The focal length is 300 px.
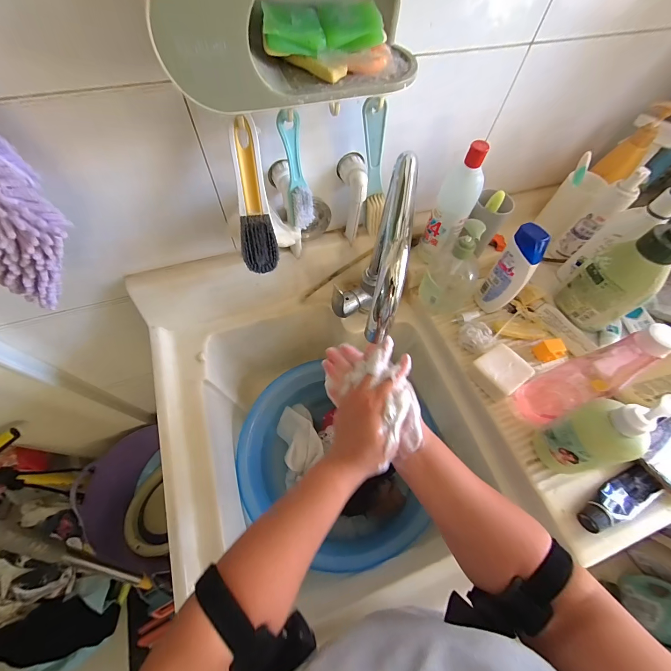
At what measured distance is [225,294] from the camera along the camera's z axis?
0.56 meters

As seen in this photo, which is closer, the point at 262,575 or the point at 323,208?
the point at 262,575

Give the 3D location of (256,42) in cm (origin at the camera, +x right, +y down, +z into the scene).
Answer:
(-7.4, -27.4, 28.4)

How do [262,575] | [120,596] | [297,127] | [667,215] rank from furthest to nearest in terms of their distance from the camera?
[120,596]
[667,215]
[297,127]
[262,575]

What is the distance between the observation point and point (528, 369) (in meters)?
0.46

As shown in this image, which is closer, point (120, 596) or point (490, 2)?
point (490, 2)

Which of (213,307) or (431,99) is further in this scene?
(213,307)

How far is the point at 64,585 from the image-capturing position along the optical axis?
799 mm

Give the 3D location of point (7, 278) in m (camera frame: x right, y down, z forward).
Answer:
(-0.336, -0.059, 0.311)

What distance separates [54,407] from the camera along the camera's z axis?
0.71m

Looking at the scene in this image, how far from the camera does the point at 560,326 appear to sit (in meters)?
0.54

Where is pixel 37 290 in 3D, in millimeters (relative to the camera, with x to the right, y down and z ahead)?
(-325, -49, 331)

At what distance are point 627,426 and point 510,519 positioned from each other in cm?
16.1

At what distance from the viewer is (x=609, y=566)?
1215 millimetres

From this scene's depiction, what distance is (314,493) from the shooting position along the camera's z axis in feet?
0.99

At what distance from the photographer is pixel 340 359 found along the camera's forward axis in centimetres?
40.5

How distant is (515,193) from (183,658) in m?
0.88

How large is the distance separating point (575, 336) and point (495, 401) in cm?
20.1

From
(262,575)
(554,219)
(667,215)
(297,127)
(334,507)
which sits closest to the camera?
(262,575)

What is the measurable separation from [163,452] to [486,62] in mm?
716

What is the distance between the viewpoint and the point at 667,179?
0.69 metres

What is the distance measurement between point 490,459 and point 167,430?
0.50m

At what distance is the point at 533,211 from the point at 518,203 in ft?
0.15
